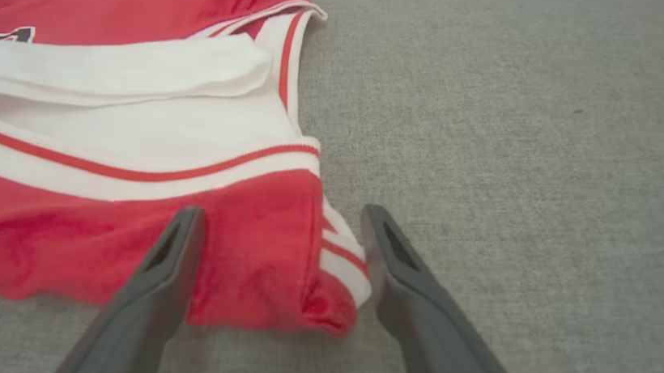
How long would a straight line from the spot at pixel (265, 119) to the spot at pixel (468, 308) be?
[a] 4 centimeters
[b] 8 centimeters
[b] 8 centimeters
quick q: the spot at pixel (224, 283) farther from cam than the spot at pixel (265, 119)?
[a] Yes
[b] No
[b] No
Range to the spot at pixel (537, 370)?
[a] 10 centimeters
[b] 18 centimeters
[a] 10 centimeters
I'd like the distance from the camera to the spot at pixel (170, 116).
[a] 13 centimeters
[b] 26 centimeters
[a] 13 centimeters
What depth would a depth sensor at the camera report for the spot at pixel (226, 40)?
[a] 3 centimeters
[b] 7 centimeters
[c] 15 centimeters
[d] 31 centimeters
[c] 15 centimeters
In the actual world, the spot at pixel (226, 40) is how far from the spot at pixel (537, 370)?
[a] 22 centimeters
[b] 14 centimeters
[b] 14 centimeters
